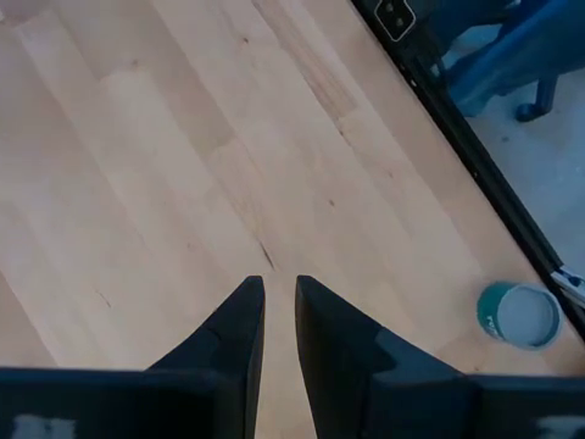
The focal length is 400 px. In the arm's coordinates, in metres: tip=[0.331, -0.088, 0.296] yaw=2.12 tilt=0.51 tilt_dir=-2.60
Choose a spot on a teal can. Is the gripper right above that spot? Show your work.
Teal can: at (519, 310)
Spot straight below the gripper: (249, 290)
Offset right in the picture ≈ 0.267 m
Offset up in the picture ≈ -0.020 m
Picture right, in the arm's axes = (cos(yaw), sin(yaw)) = (cos(2.12), sin(2.12)) = (-0.522, 0.853)
Picture up, in the arm's axes = (-sin(yaw), cos(yaw)) = (-0.853, -0.522)
Move = offset right · picture right + offset up · picture up = 0.267 · (-0.522, 0.853) + (-0.020) · (-0.853, -0.522) = (-0.122, 0.238) m
Goal = tip + move = (0.331, -0.088) + (-0.122, 0.238) = (0.209, 0.150) m
Distance to move = √((-0.122)² + 0.238²) = 0.267 m
Lined up (within 0.02 m)? 0.267 ≥ 0.02, so no
